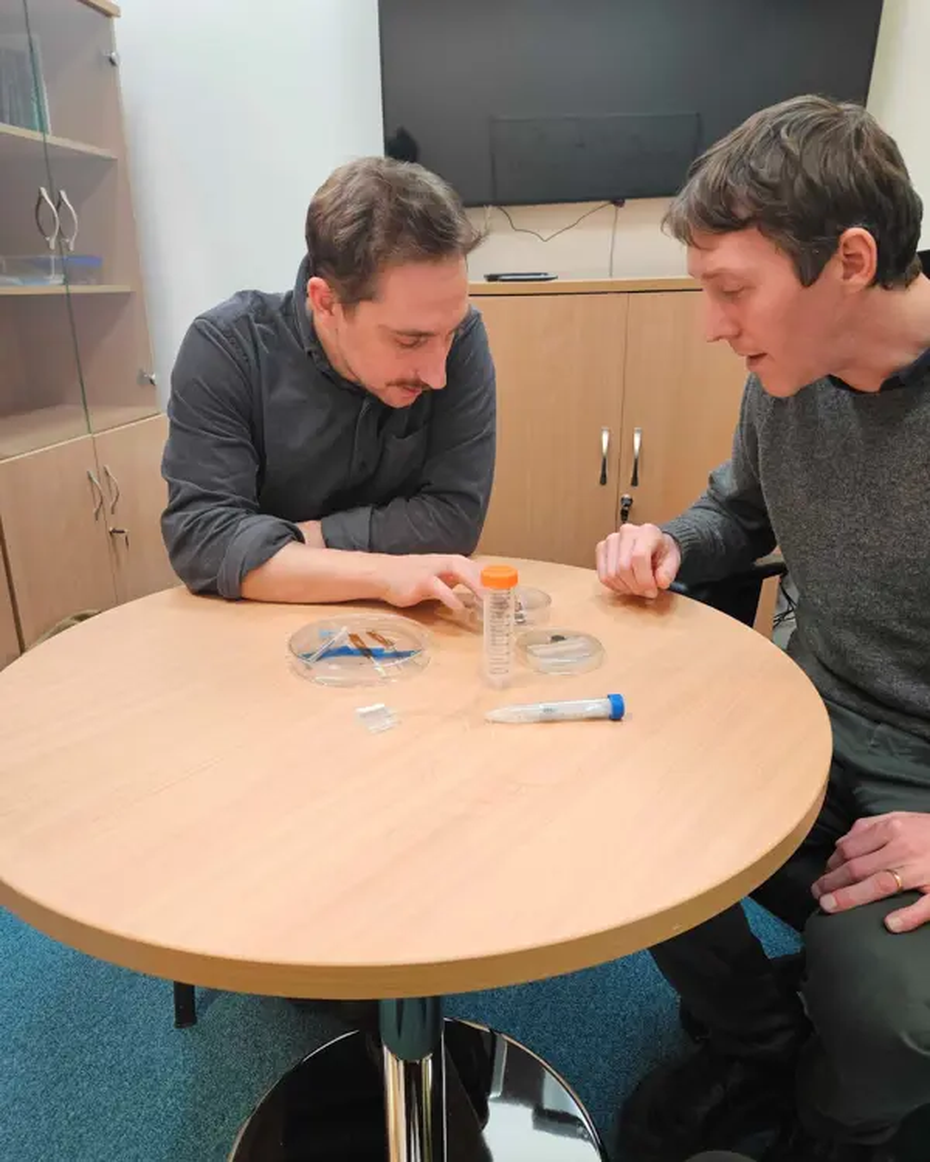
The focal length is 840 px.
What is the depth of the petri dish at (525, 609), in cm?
112.2
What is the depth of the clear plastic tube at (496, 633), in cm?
90.3
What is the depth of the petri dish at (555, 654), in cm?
100.0
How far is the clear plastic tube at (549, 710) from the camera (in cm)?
84.6
